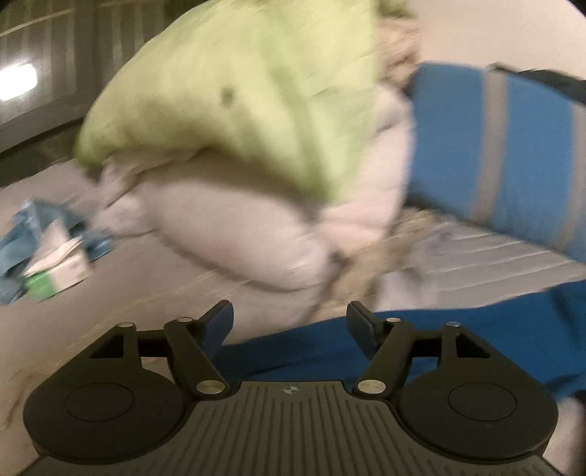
Is the spot at pixel [197, 68] nearer the camera than the spot at pixel [378, 234] is?
Options: No | Yes
-> Yes
The spot at pixel [190, 448] or the spot at pixel [273, 228]: which one is farther away from the camera?
Options: the spot at pixel [190, 448] | the spot at pixel [273, 228]
-> the spot at pixel [273, 228]
Which one is less deep in the scene, the spot at pixel [388, 306] or the spot at pixel [225, 33]?
Options: the spot at pixel [388, 306] | the spot at pixel [225, 33]
-> the spot at pixel [225, 33]
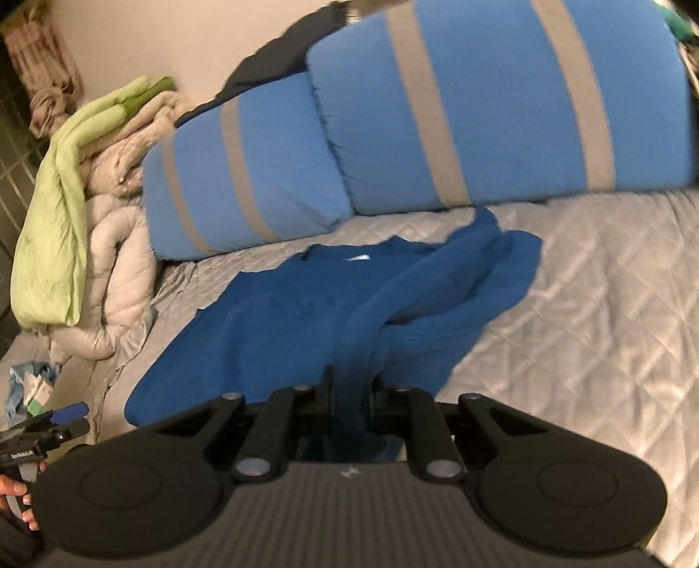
Is the spot at pixel [545, 324] nearer the camera than the spot at pixel [260, 159] is?
Options: No | Yes
-> Yes
The spot at pixel [569, 332] or the spot at pixel [607, 214]: which one is farther away from the camera?
Options: the spot at pixel [607, 214] | the spot at pixel [569, 332]
-> the spot at pixel [607, 214]
Which one is less deep in the scene, the spot at pixel [581, 158] or the spot at pixel [226, 236]?
Options: the spot at pixel [226, 236] | the spot at pixel [581, 158]
-> the spot at pixel [581, 158]
